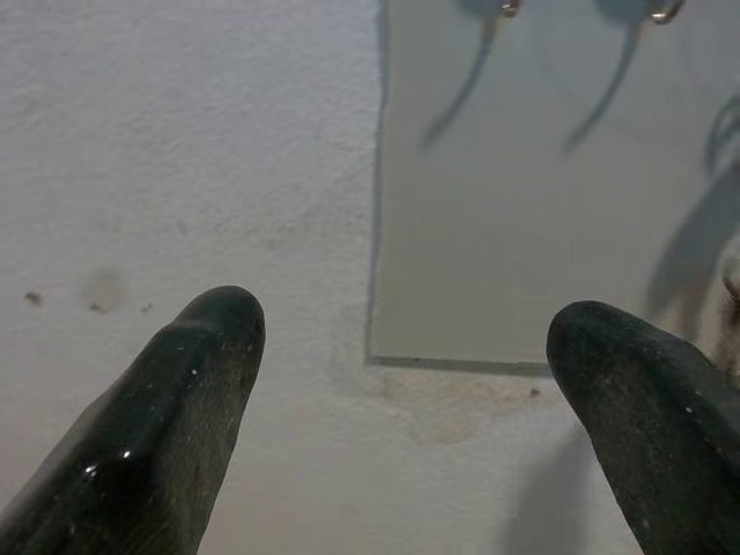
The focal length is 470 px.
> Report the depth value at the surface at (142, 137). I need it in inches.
Maybe 8.8 inches.
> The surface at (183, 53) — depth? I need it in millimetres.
The camera is 213 millimetres from the surface at (183, 53).
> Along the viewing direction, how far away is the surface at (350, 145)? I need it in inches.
I'd say 8.8 inches.
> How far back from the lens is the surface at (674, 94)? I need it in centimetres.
The depth is 20.8 centimetres.
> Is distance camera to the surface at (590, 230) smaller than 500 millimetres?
Yes
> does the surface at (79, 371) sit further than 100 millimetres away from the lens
Yes
